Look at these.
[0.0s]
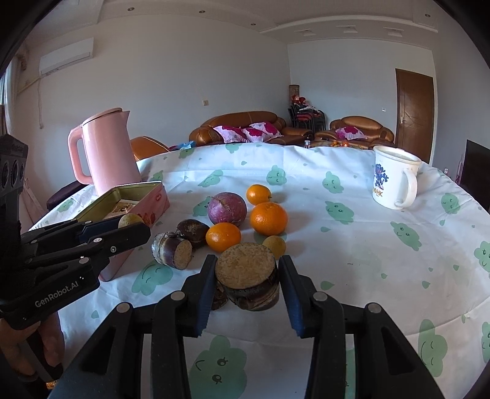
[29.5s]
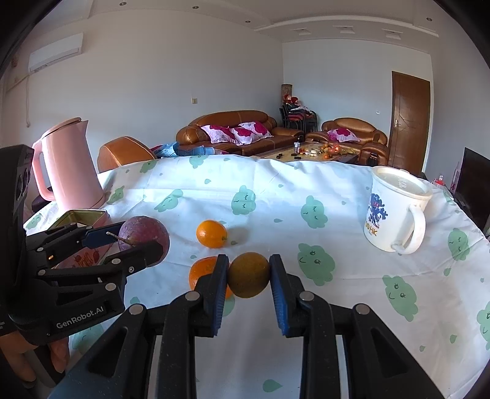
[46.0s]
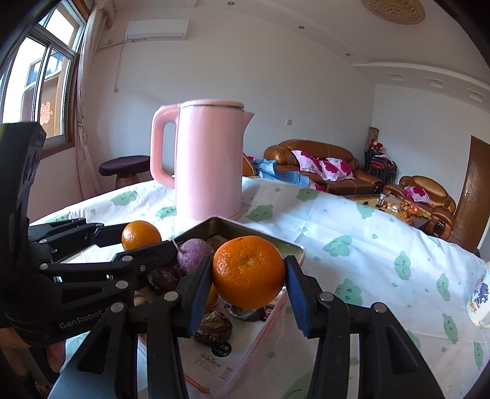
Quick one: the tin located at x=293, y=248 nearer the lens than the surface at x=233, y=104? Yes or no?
Yes.
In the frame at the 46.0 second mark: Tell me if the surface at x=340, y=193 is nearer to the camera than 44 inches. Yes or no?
No.
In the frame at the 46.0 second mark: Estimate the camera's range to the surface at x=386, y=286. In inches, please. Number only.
8.6
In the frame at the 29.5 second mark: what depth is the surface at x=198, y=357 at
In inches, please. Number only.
4.6
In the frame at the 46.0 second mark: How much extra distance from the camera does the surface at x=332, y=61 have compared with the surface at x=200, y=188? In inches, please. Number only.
83.0
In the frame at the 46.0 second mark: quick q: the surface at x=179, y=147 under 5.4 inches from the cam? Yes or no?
No.
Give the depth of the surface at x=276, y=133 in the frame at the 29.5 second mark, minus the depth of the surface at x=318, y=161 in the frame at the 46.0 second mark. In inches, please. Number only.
28.2
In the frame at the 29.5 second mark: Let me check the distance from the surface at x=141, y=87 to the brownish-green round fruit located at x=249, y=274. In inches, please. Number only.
109.7
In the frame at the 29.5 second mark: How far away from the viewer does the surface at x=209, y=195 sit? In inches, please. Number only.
13.6
